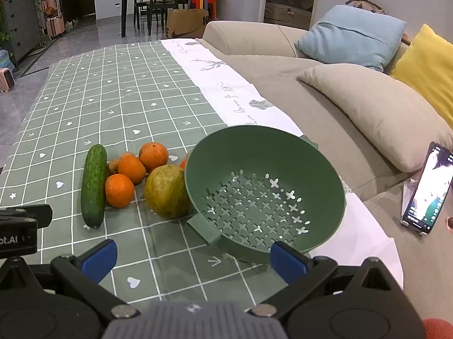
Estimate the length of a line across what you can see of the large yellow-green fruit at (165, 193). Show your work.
Physical span ≈ 6.7 cm
Endpoints: (160, 166), (171, 218)
Apparent span = √((171 - 160)² + (218 - 166)²) = 53 px
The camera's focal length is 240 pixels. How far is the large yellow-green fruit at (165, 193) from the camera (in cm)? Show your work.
Depth = focal length × physical span / apparent span = 240 × 6.7 / 53 = 30.3 cm
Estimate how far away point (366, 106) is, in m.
0.431
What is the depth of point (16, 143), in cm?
42.2
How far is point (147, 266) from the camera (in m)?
0.271
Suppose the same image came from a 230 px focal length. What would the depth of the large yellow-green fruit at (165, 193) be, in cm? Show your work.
Depth = focal length × physical span / apparent span = 230 × 6.7 / 53 = 29.1 cm
